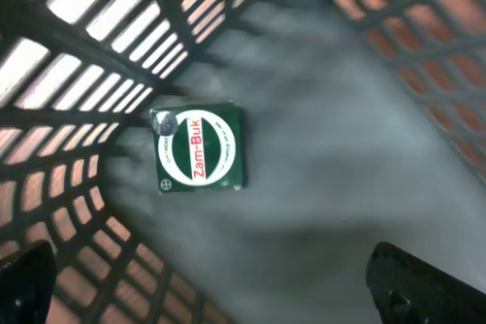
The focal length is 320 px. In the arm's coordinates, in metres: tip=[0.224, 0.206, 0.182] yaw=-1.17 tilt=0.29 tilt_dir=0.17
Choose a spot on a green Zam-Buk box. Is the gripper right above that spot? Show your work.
Green Zam-Buk box: at (199, 149)
Where the gripper would land: (199, 161)
Offset right in the picture ≈ 0.000 m
Offset up in the picture ≈ 0.009 m
Picture right, in the arm's axes = (cos(yaw), sin(yaw)) = (cos(-1.17), sin(-1.17)) = (0.390, -0.921)
Picture up, in the arm's axes = (-sin(yaw), cos(yaw)) = (0.921, 0.390)
Move = offset right × picture right + offset up × picture up = 0.000 × (0.390, -0.921) + 0.009 × (0.921, 0.390) = (0.008, 0.004) m
Target = tip + move = (0.224, 0.206) + (0.008, 0.004) = (0.232, 0.210) m
Distance to move = √(0.008² + 0.004²) = 0.009 m
Lined up (within 0.02 m)? 0.009 < 0.02, so yes
